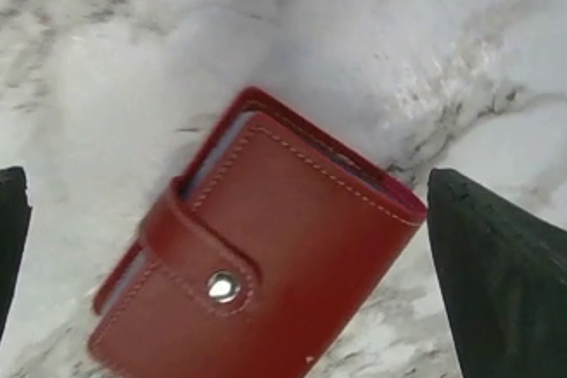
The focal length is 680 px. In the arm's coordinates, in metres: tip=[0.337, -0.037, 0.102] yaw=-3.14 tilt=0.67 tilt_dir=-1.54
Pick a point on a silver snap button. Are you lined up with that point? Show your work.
Silver snap button: at (222, 283)
Where the gripper would land, going straight down: (239, 124)
Gap right in the image: about -0.006 m
Gap up in the image: about -0.050 m
Image right, in the arm's axes = (cos(yaw), sin(yaw)) = (cos(-3.14), sin(-3.14)) = (-1.000, -0.002)
Image up, in the arm's axes = (-sin(yaw), cos(yaw)) = (0.002, -1.000)
Move = gap right * image right + gap up * image up = -0.006 * (-1.000, -0.002) + (-0.050) * (0.002, -1.000) = (0.006, 0.050) m
Goal = tip + move = (0.337, -0.037) + (0.006, 0.050) = (0.343, 0.013) m
Length of the move = sqrt(0.006^2 + 0.050^2) = 0.050 m
Lined up (within 0.02 m)? 0.050 >= 0.02, so no
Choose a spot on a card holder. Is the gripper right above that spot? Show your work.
Card holder: at (265, 247)
Where the gripper would land, going straight down: (239, 124)
Gap right in the image: about 0.008 m
Gap up in the image: about -0.039 m
Image right, in the arm's axes = (cos(yaw), sin(yaw)) = (cos(-3.14), sin(-3.14)) = (-1.000, -0.002)
Image up, in the arm's axes = (-sin(yaw), cos(yaw)) = (0.002, -1.000)
Move = gap right * image right + gap up * image up = 0.008 * (-1.000, -0.002) + (-0.039) * (0.002, -1.000) = (-0.008, 0.039) m
Goal = tip + move = (0.337, -0.037) + (-0.008, 0.039) = (0.329, 0.002) m
Length of the move = sqrt((-0.008)^2 + 0.039^2) = 0.040 m
Lined up (within 0.02 m)? 0.040 >= 0.02, so no
